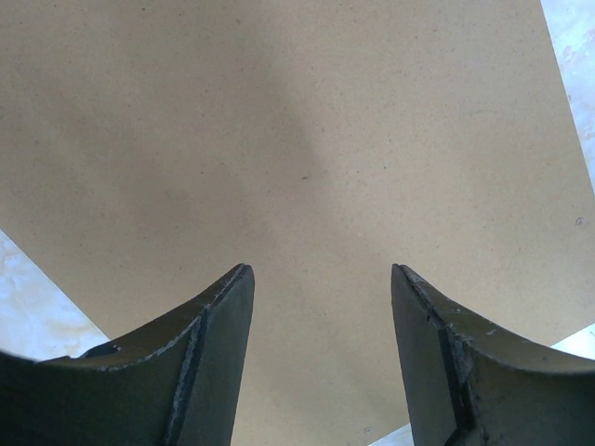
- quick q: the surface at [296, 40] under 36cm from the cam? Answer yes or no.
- yes
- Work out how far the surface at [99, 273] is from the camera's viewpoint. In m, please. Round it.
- The camera is 0.24m from the surface at [99, 273].
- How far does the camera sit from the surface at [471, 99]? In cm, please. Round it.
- The depth is 22cm.
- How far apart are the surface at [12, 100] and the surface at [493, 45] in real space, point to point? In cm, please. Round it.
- Roughly 25cm in a straight line.
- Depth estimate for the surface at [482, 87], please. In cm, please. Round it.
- Looks like 22cm.
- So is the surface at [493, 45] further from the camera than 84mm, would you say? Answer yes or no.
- yes
